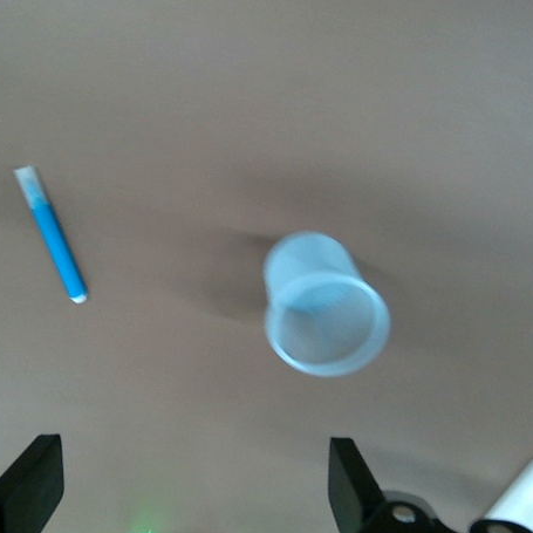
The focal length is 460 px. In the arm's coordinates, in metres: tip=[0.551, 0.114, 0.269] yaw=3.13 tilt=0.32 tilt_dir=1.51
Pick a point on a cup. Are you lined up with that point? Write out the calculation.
Cup: pixel (326, 319)
Spot straight below the gripper: (220, 220)
Offset right in the image ~ 0.100 m
Offset up in the image ~ -0.091 m
Image right, in the arm's axes = (cos(yaw), sin(yaw)) = (cos(3.13), sin(3.13)) = (-1.000, 0.012)
Image up, in the arm's axes = (-sin(yaw), cos(yaw)) = (-0.012, -1.000)
Move = offset right * image right + offset up * image up = 0.100 * (-1.000, 0.012) + (-0.091) * (-0.012, -1.000) = (-0.099, 0.092) m
Target = tip + move = (0.551, 0.114) + (-0.099, 0.092) = (0.452, 0.206) m
Length of the move = sqrt((-0.099)**2 + 0.092**2) = 0.135 m
Lined up (within 0.02 m)? 0.135 >= 0.02, so no
